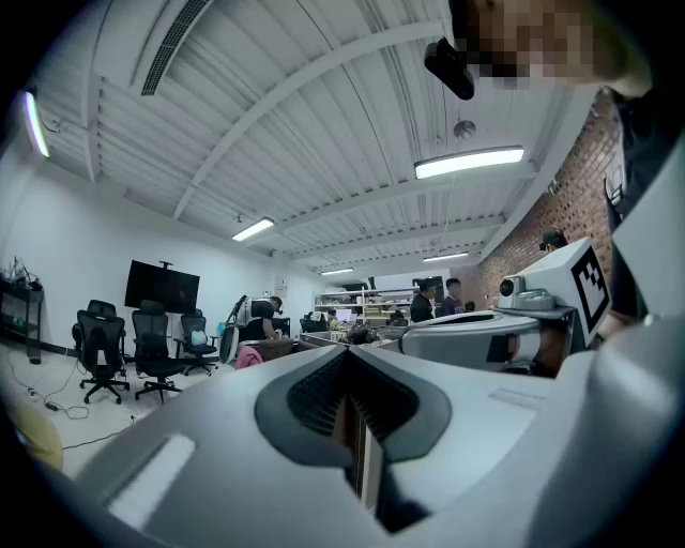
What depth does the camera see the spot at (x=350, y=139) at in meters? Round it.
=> Around 1.6 m.
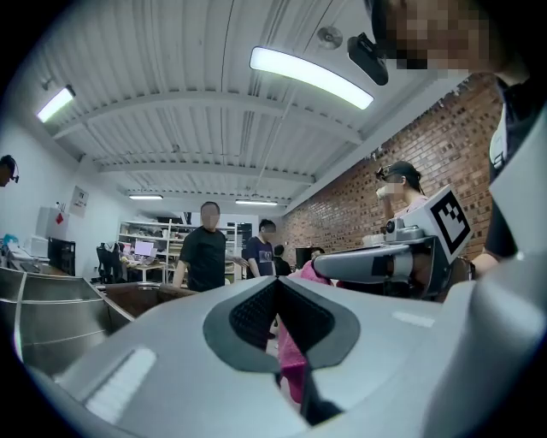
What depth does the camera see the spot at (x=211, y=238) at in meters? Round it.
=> Around 1.0 m.
